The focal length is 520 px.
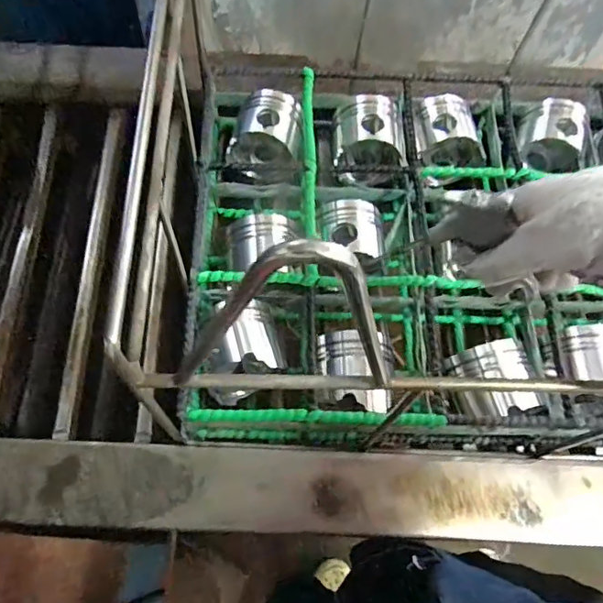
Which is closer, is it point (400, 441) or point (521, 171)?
point (400, 441)

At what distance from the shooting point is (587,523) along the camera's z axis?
0.54 meters

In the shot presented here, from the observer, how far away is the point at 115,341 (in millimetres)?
300

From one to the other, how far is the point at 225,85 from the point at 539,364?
70.7 cm

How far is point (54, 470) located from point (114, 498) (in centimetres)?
7.2

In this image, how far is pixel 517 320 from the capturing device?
66.6cm

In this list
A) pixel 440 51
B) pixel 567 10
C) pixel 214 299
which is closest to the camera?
pixel 214 299

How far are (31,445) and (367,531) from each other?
0.37 m

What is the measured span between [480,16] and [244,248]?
3.422ft

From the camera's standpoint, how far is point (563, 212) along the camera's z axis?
0.34 m

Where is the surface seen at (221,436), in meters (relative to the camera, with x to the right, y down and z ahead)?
(-0.094, 0.158, 0.593)

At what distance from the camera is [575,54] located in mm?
1394

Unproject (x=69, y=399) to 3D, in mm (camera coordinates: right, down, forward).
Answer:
(-280, 117, 602)

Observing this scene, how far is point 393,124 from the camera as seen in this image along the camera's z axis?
70.8 cm

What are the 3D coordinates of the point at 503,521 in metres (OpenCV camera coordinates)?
(0.209, 0.230, 0.540)

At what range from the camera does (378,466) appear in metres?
0.56

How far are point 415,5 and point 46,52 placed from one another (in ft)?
2.95

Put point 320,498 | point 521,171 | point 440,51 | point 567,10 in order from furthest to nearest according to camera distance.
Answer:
point 440,51
point 567,10
point 521,171
point 320,498

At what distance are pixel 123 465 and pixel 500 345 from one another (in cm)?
43.0

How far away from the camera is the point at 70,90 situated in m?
0.78

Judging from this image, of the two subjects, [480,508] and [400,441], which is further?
[400,441]

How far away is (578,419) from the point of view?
530mm
